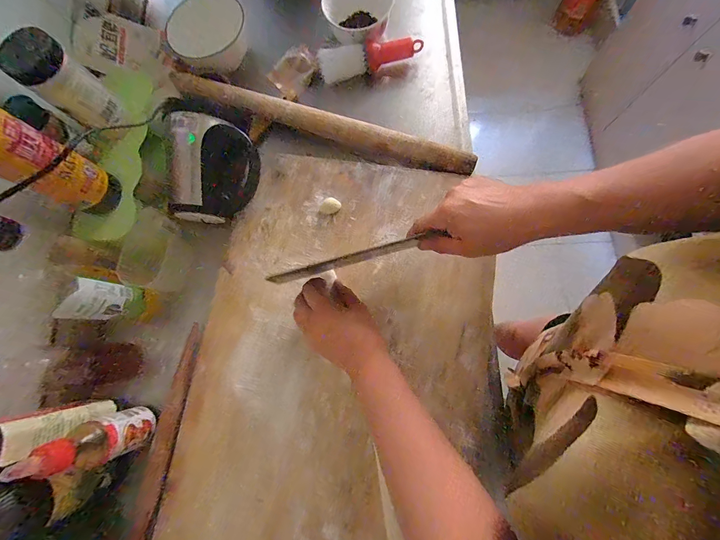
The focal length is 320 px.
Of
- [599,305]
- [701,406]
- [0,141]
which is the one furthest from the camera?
[0,141]

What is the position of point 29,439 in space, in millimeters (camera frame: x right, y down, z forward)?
(-334, 171, 324)

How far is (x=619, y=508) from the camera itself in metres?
0.17

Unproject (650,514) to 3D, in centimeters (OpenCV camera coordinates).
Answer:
(14.0, 11.8, 15.5)

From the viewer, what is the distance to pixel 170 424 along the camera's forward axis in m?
0.44

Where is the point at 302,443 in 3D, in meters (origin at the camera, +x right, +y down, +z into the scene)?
(-0.073, 0.222, 0.411)

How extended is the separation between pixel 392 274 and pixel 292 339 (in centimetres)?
16.3

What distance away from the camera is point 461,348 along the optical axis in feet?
1.41

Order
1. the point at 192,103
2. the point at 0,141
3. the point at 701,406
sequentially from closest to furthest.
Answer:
the point at 701,406, the point at 0,141, the point at 192,103

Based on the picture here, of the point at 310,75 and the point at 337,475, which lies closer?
the point at 337,475

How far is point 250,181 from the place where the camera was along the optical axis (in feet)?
1.56

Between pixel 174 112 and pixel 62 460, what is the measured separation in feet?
1.38

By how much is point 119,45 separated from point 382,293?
0.58 metres

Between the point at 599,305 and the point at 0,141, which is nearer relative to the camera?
the point at 599,305

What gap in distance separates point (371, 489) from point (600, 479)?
27.6 centimetres

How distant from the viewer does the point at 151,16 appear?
0.68 m

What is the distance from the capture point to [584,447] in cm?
20.4

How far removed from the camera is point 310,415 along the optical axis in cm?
41.6

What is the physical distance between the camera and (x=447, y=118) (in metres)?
0.52

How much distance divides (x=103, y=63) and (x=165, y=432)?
1.873 ft

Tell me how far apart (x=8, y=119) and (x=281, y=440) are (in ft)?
1.50

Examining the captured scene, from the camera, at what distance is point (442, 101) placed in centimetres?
52.9

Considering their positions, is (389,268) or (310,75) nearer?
(389,268)
